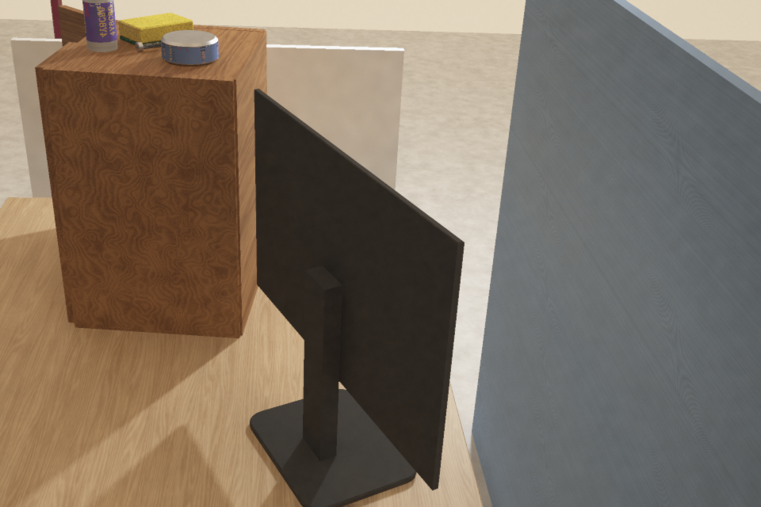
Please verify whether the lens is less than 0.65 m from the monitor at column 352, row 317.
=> No.
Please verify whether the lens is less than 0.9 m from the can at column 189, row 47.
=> No.
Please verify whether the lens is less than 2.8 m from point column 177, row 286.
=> Yes.
